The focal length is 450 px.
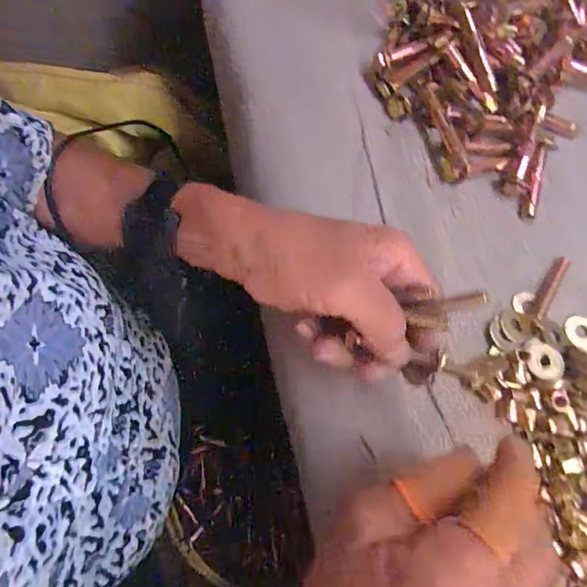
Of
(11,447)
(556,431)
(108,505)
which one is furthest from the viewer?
(108,505)

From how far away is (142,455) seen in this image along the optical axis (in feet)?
1.031

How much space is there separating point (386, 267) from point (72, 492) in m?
0.200

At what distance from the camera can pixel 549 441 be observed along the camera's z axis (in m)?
0.264

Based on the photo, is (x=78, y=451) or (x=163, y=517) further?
(x=163, y=517)

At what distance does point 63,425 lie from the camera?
241 mm

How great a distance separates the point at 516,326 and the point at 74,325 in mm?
264

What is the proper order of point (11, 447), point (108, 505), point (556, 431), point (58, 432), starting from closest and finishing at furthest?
point (11, 447) < point (58, 432) < point (556, 431) < point (108, 505)

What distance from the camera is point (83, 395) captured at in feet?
0.816

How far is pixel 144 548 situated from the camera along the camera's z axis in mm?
305

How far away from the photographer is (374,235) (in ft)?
0.732

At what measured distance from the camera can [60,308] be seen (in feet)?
0.810

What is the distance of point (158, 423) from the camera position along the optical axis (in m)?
0.322

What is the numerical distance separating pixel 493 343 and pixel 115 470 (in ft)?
0.814

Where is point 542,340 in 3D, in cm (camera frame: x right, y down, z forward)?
(14.9, 2.7, 28.2)

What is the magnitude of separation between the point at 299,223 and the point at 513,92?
19.8cm

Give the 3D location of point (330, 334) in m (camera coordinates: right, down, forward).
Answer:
(0.019, 0.020, 0.240)

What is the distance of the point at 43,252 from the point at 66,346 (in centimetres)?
6.2

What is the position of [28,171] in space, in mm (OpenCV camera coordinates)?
(-156, -72, 254)

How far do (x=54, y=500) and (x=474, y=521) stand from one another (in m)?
0.196

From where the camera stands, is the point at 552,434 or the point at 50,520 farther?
the point at 552,434

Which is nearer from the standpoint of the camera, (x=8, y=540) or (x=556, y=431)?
(x=8, y=540)

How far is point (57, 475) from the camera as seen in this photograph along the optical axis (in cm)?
23.7
